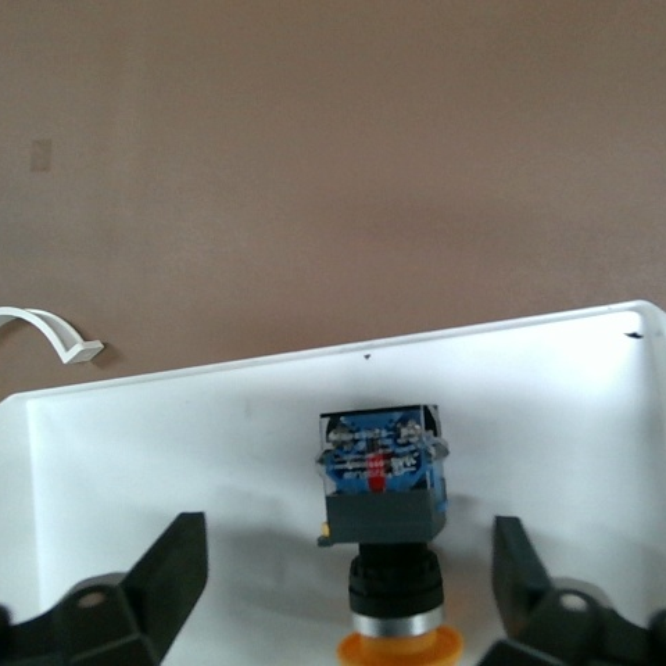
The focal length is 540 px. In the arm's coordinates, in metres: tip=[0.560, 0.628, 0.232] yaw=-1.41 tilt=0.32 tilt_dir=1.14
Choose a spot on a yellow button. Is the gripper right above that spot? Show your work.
Yellow button: at (380, 521)
Where the gripper would land: (353, 530)
Gap right in the picture ≈ 0.013 m
Gap up in the picture ≈ 0.008 m
Picture right, in the arm's axes = (cos(yaw), sin(yaw)) = (cos(-1.41), sin(-1.41)) = (0.160, -0.987)
Picture up, in the arm's axes = (-sin(yaw), cos(yaw)) = (0.987, 0.160)
Move = gap right × picture right + gap up × picture up = 0.013 × (0.160, -0.987) + 0.008 × (0.987, 0.160) = (0.010, -0.012) m
Target = tip + move = (0.560, 0.628) + (0.010, -0.012) = (0.570, 0.616) m
Distance to move = √(0.010² + (-0.012)²) = 0.016 m
Lined up (within 0.02 m)? 0.016 < 0.02, so yes
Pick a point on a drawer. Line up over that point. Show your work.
Drawer: at (150, 457)
Where the gripper would land: (353, 530)
Gap right in the picture ≈ -0.088 m
Gap up in the picture ≈ 0.016 m
Picture right, in the arm's axes = (cos(yaw), sin(yaw)) = (cos(-1.41), sin(-1.41)) = (0.160, -0.987)
Picture up, in the arm's axes = (-sin(yaw), cos(yaw)) = (0.987, 0.160)
Move = gap right × picture right + gap up × picture up = -0.088 × (0.160, -0.987) + 0.016 × (0.987, 0.160) = (0.002, 0.089) m
Target = tip + move = (0.560, 0.628) + (0.002, 0.089) = (0.562, 0.717) m
Distance to move = √(0.002² + 0.089²) = 0.089 m
Lined up before moving (within 0.02 m)? 0.089 ≥ 0.02, so no
